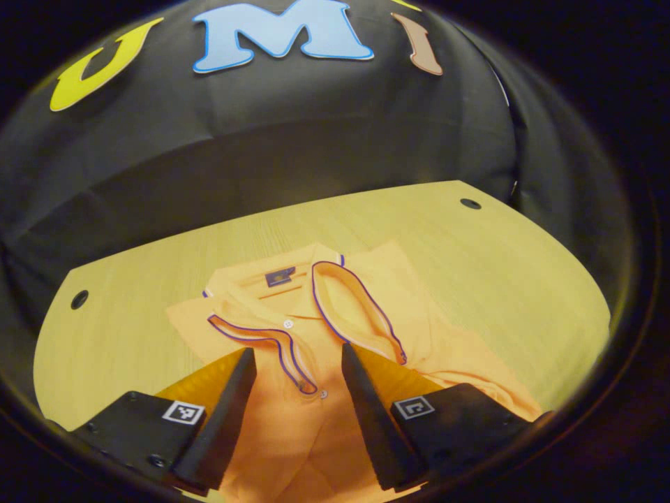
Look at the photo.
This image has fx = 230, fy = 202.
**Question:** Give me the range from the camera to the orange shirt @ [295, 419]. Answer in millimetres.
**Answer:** 127 millimetres.

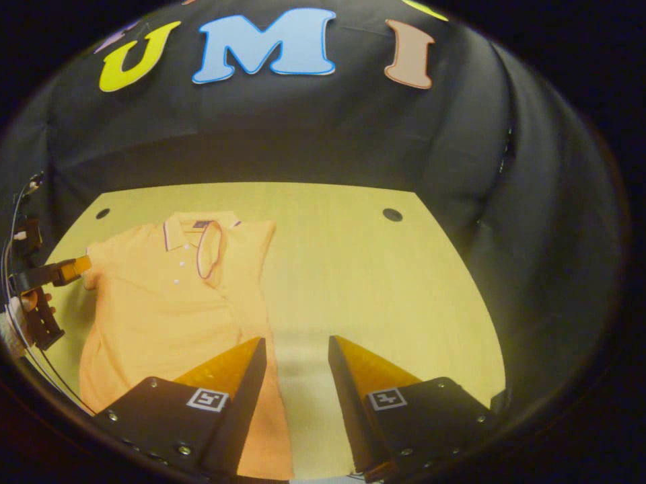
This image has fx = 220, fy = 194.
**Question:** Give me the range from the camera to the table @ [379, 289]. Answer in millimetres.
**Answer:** 359 millimetres.

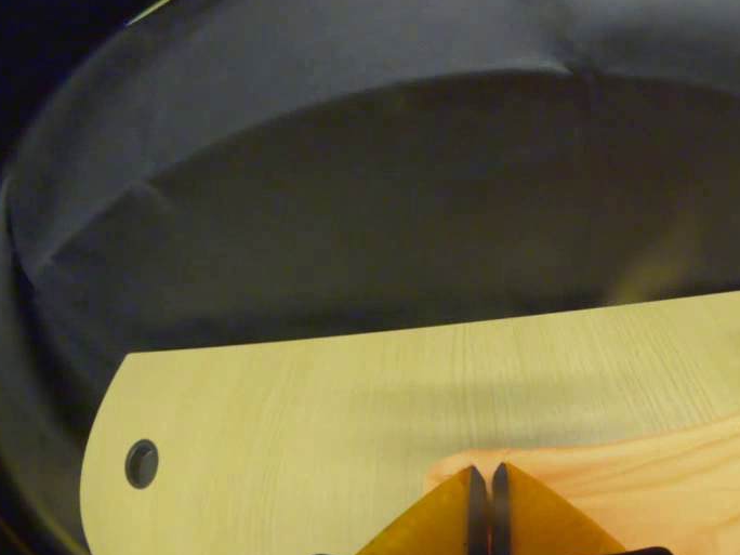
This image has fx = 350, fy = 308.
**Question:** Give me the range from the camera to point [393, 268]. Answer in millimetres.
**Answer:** 255 millimetres.

